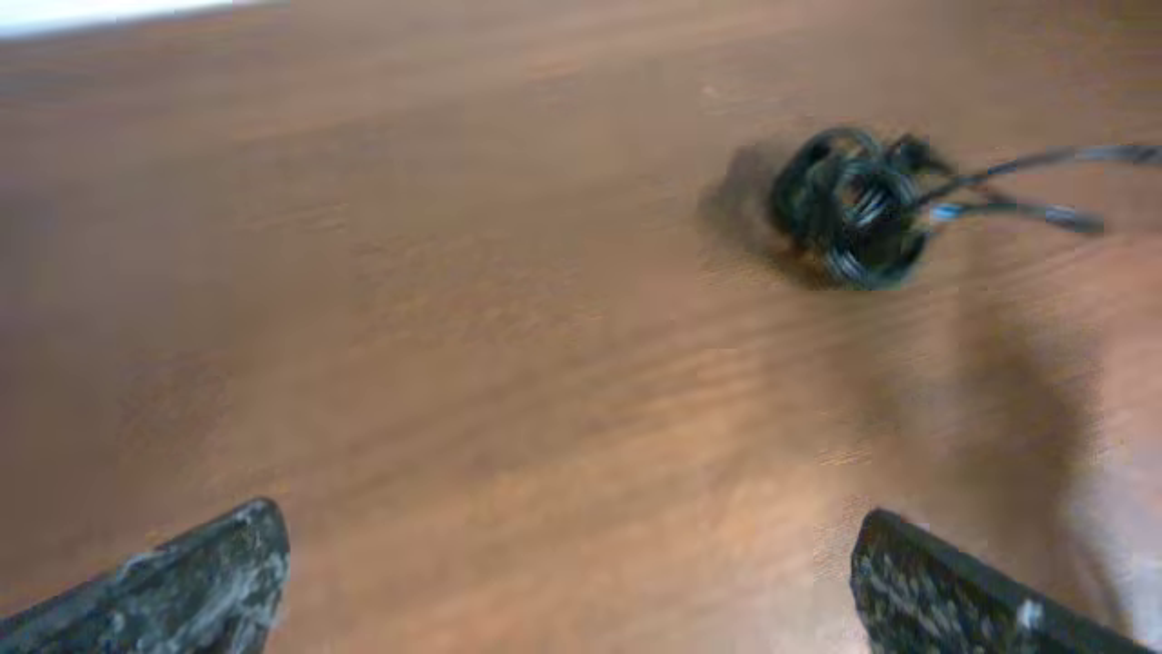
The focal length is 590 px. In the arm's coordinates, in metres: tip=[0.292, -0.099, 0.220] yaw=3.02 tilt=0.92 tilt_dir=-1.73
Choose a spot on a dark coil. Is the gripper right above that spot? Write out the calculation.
Dark coil: at (848, 200)
Spot straight below the gripper: (551, 595)
Gap right in the image ≈ 0.174 m
Gap up in the image ≈ 0.223 m
Image right, in the arm's axes = (cos(yaw), sin(yaw)) = (cos(3.02), sin(3.02)) = (-0.993, 0.121)
Image up, in the arm's axes = (-sin(yaw), cos(yaw)) = (-0.121, -0.993)
Move = gap right * image right + gap up * image up = 0.174 * (-0.993, 0.121) + 0.223 * (-0.121, -0.993) = (-0.200, -0.200) m
Goal = tip + move = (0.292, -0.099) + (-0.200, -0.200) = (0.092, -0.299) m
Length of the move = sqrt((-0.200)^2 + (-0.200)^2) = 0.283 m
Lined up (within 0.02 m)? 0.283 >= 0.02, so no
